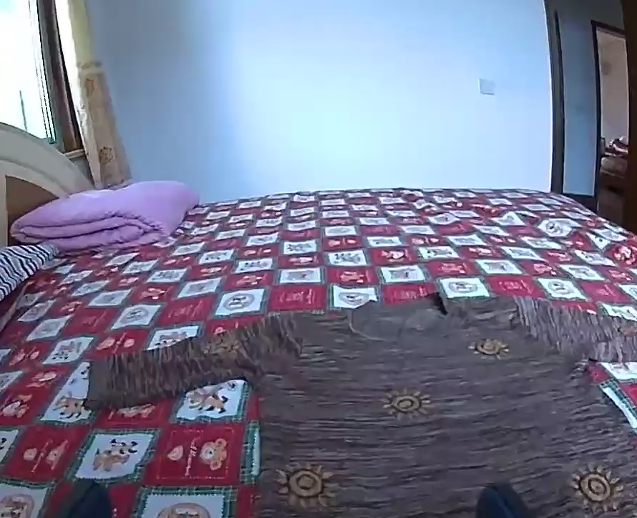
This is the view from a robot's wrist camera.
Q: quick check: the surface at (417, 444) or the surface at (114, 15) closer to cam?
A: The surface at (417, 444)
Q: ok so the surface at (415, 324) and the surface at (242, 26), which one is further away from the camera in this shot
A: The surface at (242, 26)
Q: Which one's nearer, the surface at (353, 74) or the surface at (587, 400)?
A: The surface at (587, 400)
